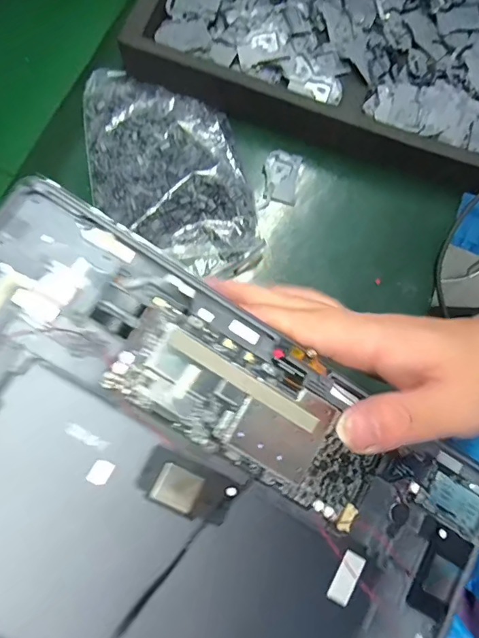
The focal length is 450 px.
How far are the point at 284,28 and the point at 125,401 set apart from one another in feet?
1.339

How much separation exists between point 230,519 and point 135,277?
0.110 meters

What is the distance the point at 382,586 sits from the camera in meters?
0.198

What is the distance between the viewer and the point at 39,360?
0.178 metres

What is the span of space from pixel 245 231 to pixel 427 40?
260mm

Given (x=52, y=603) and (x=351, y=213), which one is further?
(x=351, y=213)

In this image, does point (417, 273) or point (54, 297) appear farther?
point (417, 273)

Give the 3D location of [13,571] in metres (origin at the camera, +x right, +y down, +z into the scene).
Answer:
(-0.086, 0.096, 0.171)

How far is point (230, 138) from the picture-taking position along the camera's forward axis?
1.397ft

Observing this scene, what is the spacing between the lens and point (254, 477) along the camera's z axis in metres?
0.190

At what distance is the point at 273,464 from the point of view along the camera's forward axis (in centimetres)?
19.2

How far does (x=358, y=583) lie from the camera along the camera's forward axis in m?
0.196

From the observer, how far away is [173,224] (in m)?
0.400

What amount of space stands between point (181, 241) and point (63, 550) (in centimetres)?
27.4

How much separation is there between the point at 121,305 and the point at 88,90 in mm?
326

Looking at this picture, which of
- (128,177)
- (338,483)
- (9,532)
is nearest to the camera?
(9,532)

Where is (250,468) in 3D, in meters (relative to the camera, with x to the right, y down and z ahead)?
(0.005, 0.063, 0.190)

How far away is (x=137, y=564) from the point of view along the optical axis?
0.597 feet

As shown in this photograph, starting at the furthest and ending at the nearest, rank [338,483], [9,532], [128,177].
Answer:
[128,177], [338,483], [9,532]

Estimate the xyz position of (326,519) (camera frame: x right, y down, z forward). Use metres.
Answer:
(0.038, 0.087, 0.194)

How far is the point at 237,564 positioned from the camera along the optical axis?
18.6 centimetres

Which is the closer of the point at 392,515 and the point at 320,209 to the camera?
the point at 392,515

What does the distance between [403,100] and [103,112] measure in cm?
27.9
